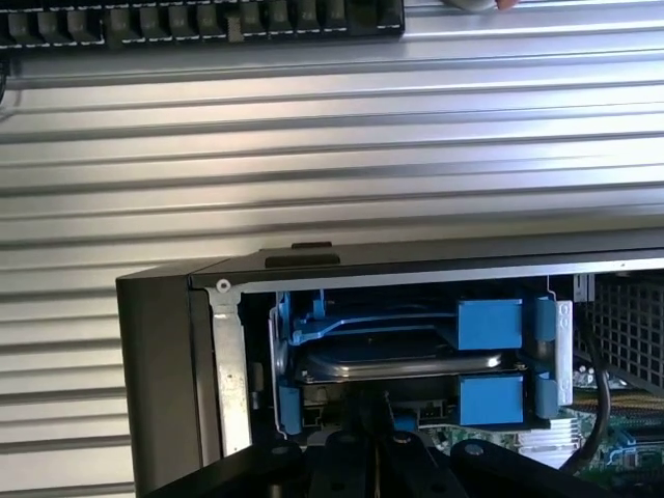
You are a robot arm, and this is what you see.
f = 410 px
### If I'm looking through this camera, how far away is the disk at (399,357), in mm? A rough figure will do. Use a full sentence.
The camera sees the disk at (399,357) at a depth of 177 millimeters.

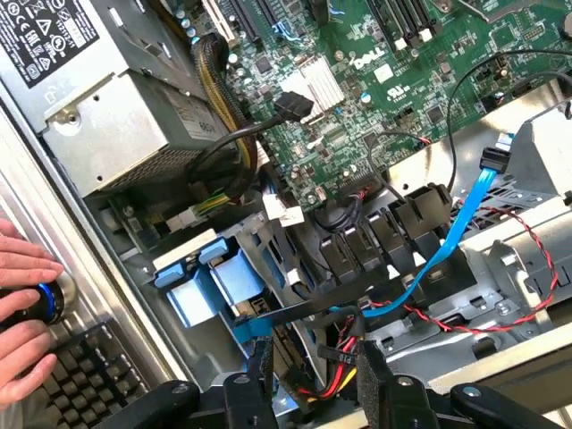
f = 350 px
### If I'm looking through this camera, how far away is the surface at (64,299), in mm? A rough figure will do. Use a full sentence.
The camera sees the surface at (64,299) at a depth of 386 millimeters.

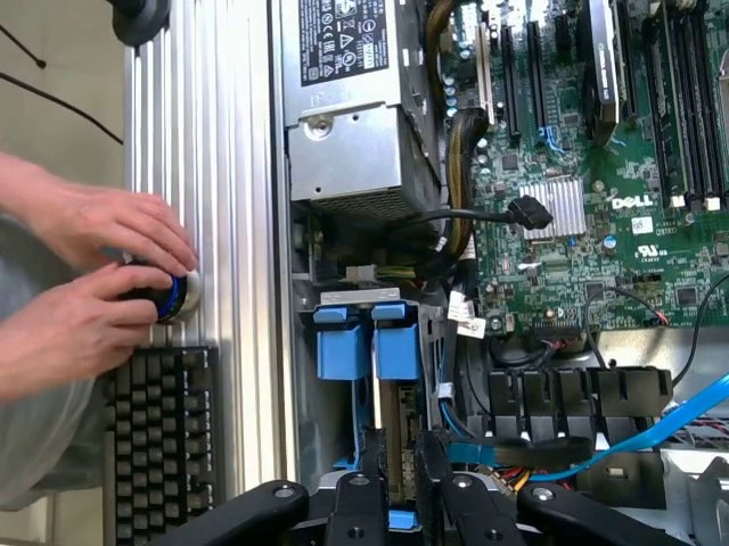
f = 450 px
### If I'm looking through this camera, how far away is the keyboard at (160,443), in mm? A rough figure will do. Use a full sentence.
The camera sees the keyboard at (160,443) at a depth of 419 millimeters.

